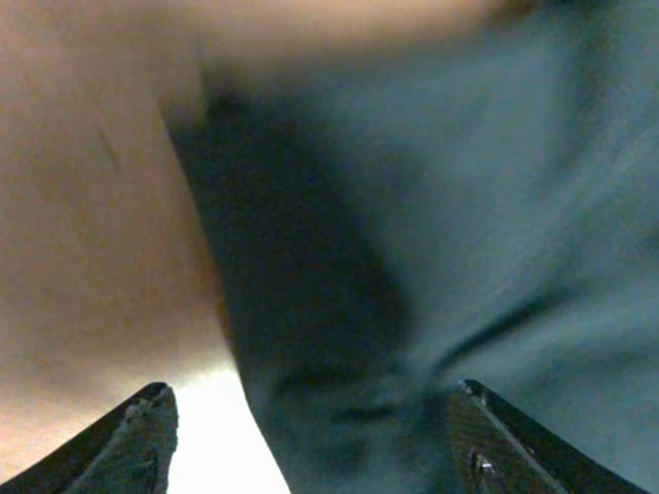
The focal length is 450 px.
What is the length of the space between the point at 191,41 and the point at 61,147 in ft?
0.165

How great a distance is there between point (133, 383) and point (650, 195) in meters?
0.212

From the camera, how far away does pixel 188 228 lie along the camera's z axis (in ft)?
0.442

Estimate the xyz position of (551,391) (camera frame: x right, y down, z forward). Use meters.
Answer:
(0.087, 0.057, 0.178)

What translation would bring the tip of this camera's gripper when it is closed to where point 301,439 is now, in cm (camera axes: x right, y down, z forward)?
(-0.5, 2.9, 4.9)

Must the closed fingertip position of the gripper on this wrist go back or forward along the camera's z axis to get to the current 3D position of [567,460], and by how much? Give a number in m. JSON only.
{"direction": "back", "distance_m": 0.033}

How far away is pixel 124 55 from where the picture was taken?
13.1 centimetres

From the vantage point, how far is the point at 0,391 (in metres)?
0.119

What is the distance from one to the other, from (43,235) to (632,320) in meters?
0.217

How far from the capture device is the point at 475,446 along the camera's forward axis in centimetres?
8.4

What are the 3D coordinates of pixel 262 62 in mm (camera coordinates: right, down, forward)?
(-22, -59, 143)

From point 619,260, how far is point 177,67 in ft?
0.602

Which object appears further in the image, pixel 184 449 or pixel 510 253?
pixel 510 253

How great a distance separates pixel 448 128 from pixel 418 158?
0.054ft

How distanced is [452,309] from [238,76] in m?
0.109

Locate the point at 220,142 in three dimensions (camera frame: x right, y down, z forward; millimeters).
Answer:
(-34, -33, 138)

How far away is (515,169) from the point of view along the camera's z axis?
17.1 cm

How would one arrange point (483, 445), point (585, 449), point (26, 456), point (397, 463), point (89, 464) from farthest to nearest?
1. point (585, 449)
2. point (397, 463)
3. point (26, 456)
4. point (483, 445)
5. point (89, 464)

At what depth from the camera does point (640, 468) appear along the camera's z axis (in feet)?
0.605

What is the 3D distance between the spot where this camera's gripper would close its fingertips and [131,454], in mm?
37

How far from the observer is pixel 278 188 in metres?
0.144

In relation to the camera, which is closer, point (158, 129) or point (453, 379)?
point (158, 129)

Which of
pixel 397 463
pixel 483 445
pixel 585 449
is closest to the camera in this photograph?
pixel 483 445

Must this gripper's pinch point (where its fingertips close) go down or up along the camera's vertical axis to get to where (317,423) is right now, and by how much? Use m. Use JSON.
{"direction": "down", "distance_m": 0.024}

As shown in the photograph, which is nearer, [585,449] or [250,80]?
[250,80]

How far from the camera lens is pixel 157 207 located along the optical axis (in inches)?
5.21

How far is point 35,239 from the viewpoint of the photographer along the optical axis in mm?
122
